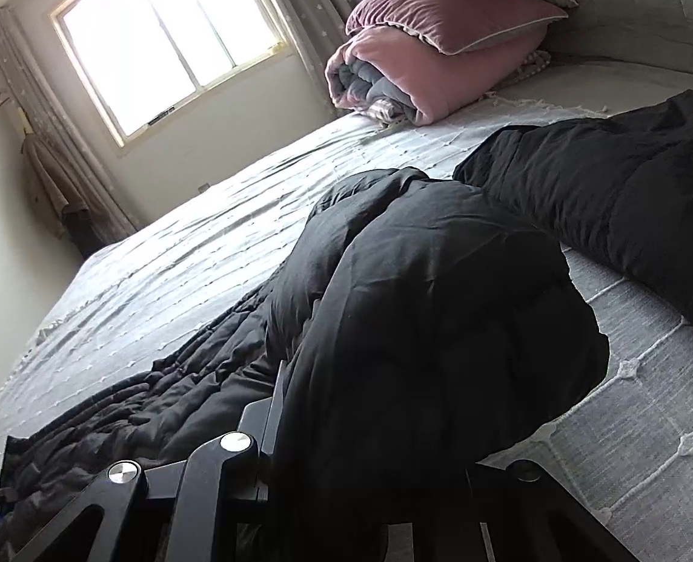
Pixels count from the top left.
In this picture, how far from the camera is the point at (380, 65), in m? Number only.
0.86
Depth of the point at (270, 91) from the viewer, in m? Number only.
2.42
What's the camera-distance offset of the point at (159, 203) beyond the point at (501, 124), in m? Number only.
1.94
How much distance lies between the point at (270, 91) and the point at (217, 296), point to point, in m? Number only.
2.32
Estimate how far from the lens the point at (217, 296) is. (in m) Number only.
0.59
How much is the distance from the point at (189, 173) to the point at (71, 267), in m? Number only.
1.16
